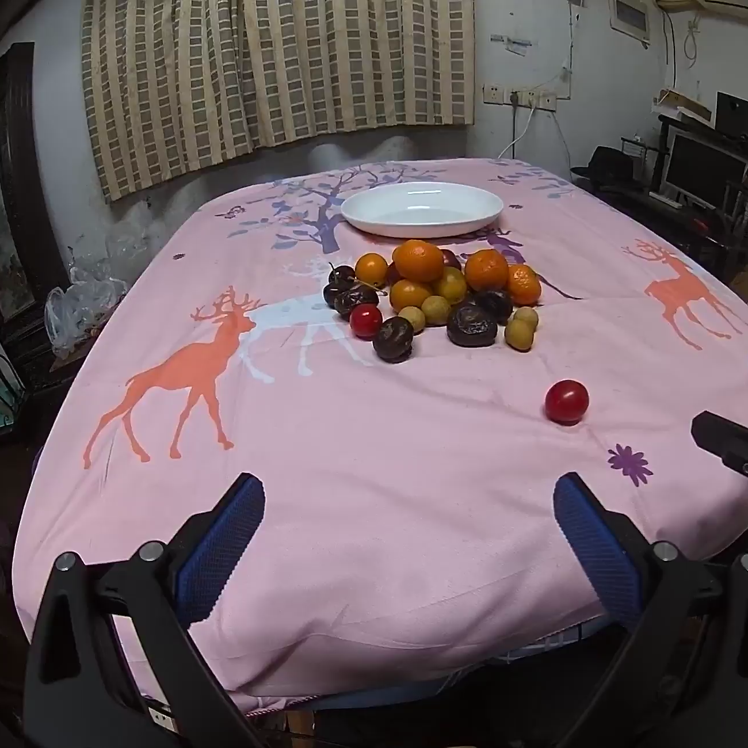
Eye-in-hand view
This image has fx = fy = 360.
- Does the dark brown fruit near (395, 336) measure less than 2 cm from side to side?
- no
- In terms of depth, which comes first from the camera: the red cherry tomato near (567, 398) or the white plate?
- the red cherry tomato
